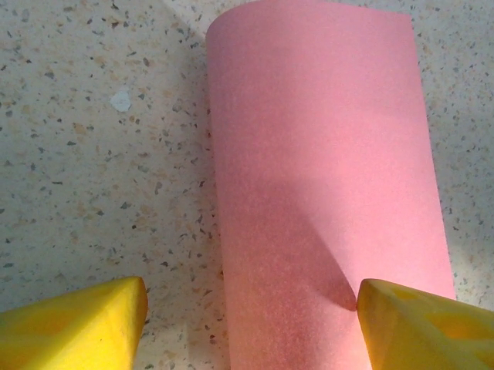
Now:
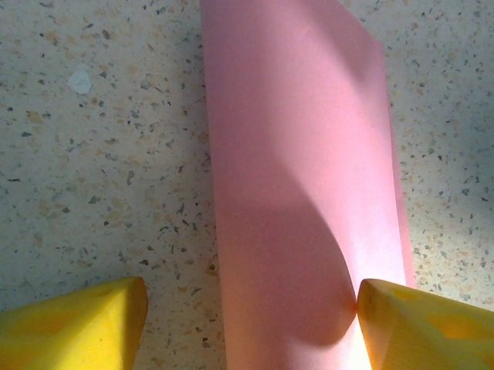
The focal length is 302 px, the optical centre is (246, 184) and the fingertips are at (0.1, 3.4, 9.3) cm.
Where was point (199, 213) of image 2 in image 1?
[214, 224]
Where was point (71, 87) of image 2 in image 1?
[113, 105]
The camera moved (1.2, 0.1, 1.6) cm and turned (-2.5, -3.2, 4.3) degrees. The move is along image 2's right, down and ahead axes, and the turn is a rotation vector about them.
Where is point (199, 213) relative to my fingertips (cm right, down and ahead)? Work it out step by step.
Same point in image 1: (214, 224)
Lens distortion: small
Corrected for the turn = (214, 224) rotated by (2.5, 3.2, -4.3) degrees = (234, 212)
Shift in x = 234 - 199 = 35 px
Pixels from centre = 234 - 246 = -12 px
Depth = (focal length * move right - pixels from centre * move ahead) / shift = (302 * 1.2 - (-12) * 1.6) / 35 = (362.4 - (-19.2)) / 35 = 381.6 / 35 = 10.9 cm
Right of the camera = (x - centre x) * depth / focal length = (199 - 246) * 10.9 / 302 = -1.7 cm
Down from the camera = (y - centre y) * depth / focal length = (213 - 184) * 10.9 / 302 = 1.0 cm
From the fingertips = (right, down, depth) - fingertips = (-1.7, 1.0, 10.9) - (0.1, 3.4, 9.3) = (-1.8, -2.4, 1.6) cm
Is that point where the fingertips would close? no
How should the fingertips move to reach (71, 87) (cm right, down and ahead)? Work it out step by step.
Same point in image 1: (113, 105)
Lens distortion: small
Corrected for the turn = (113, 105) rotated by (2.5, 3.2, -4.3) degrees = (125, 102)
Shift in x = 125 - 71 = 54 px
Pixels from centre = 125 - 246 = -121 px
Depth = (focal length * move right - pixels from centre * move ahead) / shift = (302 * 1.2 - (-121) * 1.6) / 54 = (362.4 - (-193.6)) / 54 = 556 / 54 = 10.3 cm
Right of the camera ~ -6.1 cm
Down from the camera ~ -3.4 cm
From the fingertips = (right, down, depth) - fingertips = (-6.1, -3.4, 10.3) - (0.1, 3.4, 9.3) = (-6.2, -6.8, 1.0) cm
Is that point where the fingertips would close? no
